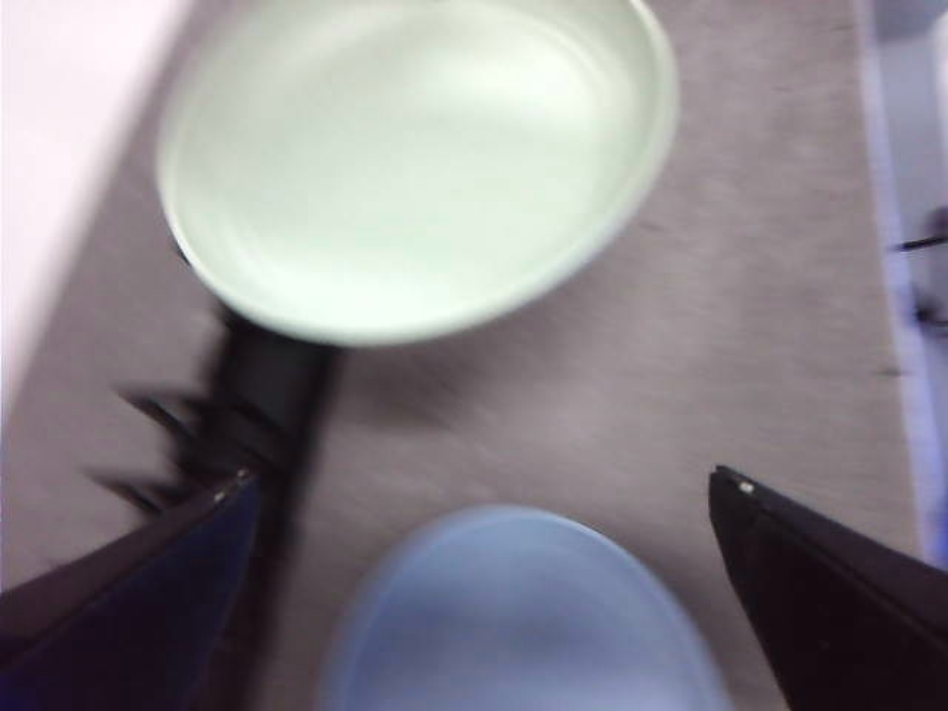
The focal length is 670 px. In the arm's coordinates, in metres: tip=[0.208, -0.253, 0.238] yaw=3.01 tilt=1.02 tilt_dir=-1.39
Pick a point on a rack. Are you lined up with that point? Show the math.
Rack: at (245, 416)
Spot straight below the gripper: (722, 667)
Error right in the picture ≈ -0.257 m
Error up in the picture ≈ 0.161 m
Picture right, in the arm's axes = (cos(yaw), sin(yaw)) = (cos(3.01), sin(3.01)) = (-0.991, 0.131)
Picture up, in the arm's axes = (-sin(yaw), cos(yaw)) = (-0.131, -0.991)
Move = error right · picture right + error up · picture up = -0.257 · (-0.991, 0.131) + 0.161 · (-0.131, -0.991) = (0.234, -0.193) m
New position = tip + move = (0.208, -0.253) + (0.234, -0.193) = (0.442, -0.446) m
Distance to move = √(0.234² + (-0.193)²) = 0.303 m
Lined up (within 0.02 m)? 0.303 ≥ 0.02, so no
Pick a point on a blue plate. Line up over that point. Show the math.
Blue plate: at (519, 613)
Spot straight below the gripper: (722, 667)
Error right in the picture ≈ -0.095 m
Error up in the picture ≈ 0.032 m
Picture right, in the arm's axes = (cos(yaw), sin(yaw)) = (cos(3.01), sin(3.01)) = (-0.991, 0.131)
Picture up, in the arm's axes = (-sin(yaw), cos(yaw)) = (-0.131, -0.991)
Move = error right · picture right + error up · picture up = -0.095 · (-0.991, 0.131) + 0.032 · (-0.131, -0.991) = (0.090, -0.044) m
New position = tip + move = (0.208, -0.253) + (0.090, -0.044) = (0.298, -0.297) m
Distance to move = √(0.090² + (-0.044)²) = 0.100 m
Lined up already (within 0.02 m)? 0.100 ≥ 0.02, so no
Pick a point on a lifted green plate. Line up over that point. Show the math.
Lifted green plate: at (416, 165)
Spot straight below the gripper: (722, 667)
Error right in the picture ≈ -0.071 m
Error up in the picture ≈ 0.206 m
Picture right, in the arm's axes = (cos(yaw), sin(yaw)) = (cos(3.01), sin(3.01)) = (-0.991, 0.131)
Picture up, in the arm's axes = (-sin(yaw), cos(yaw)) = (-0.131, -0.991)
Move = error right · picture right + error up · picture up = -0.071 · (-0.991, 0.131) + 0.206 · (-0.131, -0.991) = (0.043, -0.213) m
New position = tip + move = (0.208, -0.253) + (0.043, -0.213) = (0.251, -0.466) m
Distance to move = √(0.043² + (-0.213)²) = 0.217 m
Lined up already (within 0.02 m)? 0.217 ≥ 0.02, so no
